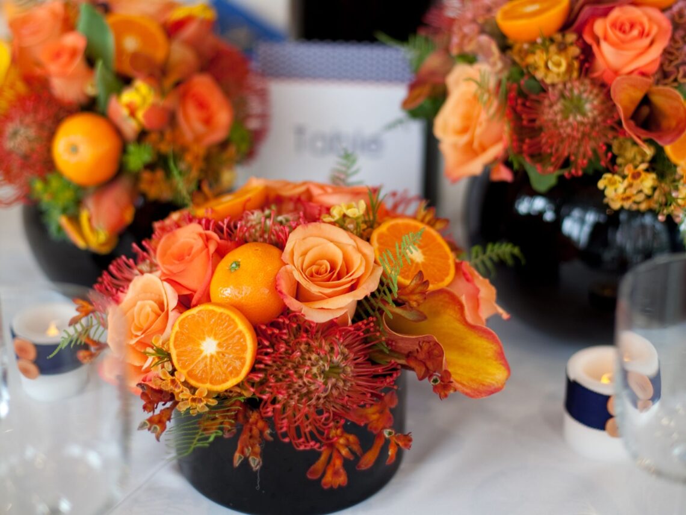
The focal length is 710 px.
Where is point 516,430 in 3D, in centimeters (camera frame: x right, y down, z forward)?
(14, 14, 58)

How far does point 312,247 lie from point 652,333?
9.9 inches

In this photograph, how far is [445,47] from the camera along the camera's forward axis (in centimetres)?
69

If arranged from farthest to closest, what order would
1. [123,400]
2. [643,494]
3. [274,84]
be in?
[274,84], [643,494], [123,400]

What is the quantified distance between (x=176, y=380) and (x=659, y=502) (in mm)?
347

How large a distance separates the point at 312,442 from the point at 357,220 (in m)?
0.15

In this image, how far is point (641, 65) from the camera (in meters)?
0.53

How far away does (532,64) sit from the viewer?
0.57 meters

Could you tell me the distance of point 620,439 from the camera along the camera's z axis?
1.71 feet

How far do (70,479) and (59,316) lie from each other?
14 centimetres

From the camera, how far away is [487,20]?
60 centimetres

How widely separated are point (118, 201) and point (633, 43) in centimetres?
47

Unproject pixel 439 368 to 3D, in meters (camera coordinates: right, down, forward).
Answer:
(0.06, 0.07, 0.42)

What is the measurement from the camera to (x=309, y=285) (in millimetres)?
409

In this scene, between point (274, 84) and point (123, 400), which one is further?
point (274, 84)

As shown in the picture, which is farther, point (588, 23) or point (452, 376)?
point (588, 23)

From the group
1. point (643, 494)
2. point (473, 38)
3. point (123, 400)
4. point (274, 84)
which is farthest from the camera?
point (274, 84)

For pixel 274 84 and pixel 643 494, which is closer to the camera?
pixel 643 494

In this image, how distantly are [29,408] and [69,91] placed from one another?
35cm

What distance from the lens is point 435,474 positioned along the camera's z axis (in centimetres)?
53

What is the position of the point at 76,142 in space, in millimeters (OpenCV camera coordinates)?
(-247, -106, 653)

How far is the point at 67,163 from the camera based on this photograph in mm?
655

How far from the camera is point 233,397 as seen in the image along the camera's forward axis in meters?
0.42
